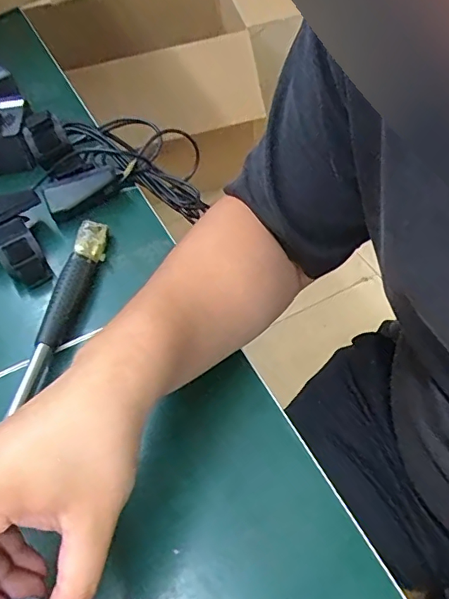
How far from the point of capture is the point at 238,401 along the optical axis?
0.341m

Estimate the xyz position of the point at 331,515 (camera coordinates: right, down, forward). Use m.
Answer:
(0.066, 0.133, 0.300)

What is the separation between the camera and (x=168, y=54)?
1.112 metres

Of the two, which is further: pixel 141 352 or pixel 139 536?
pixel 139 536

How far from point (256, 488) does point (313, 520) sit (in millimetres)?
41

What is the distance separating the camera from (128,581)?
11.14 inches

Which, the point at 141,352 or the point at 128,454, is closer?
the point at 128,454

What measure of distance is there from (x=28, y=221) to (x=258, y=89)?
3.270 feet

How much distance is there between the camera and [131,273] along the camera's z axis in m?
0.441

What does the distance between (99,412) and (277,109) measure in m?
0.224

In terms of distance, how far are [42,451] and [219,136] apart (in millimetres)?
1215

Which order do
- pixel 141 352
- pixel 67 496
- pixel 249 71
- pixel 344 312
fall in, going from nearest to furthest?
1. pixel 67 496
2. pixel 141 352
3. pixel 344 312
4. pixel 249 71

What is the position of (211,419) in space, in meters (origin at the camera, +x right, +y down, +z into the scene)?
(-0.009, 0.082, 0.335)

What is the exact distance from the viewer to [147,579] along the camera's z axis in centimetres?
28.4

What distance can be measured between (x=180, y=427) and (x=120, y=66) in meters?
0.907

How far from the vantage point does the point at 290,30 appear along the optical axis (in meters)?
1.397

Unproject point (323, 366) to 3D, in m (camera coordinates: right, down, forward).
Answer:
(0.118, 0.081, 0.597)

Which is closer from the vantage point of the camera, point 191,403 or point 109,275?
point 191,403

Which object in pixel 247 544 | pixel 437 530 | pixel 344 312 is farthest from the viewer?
pixel 344 312

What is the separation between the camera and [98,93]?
0.937m

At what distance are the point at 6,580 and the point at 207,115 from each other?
1.120 metres

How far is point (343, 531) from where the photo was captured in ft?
0.967

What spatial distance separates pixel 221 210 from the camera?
1.297ft
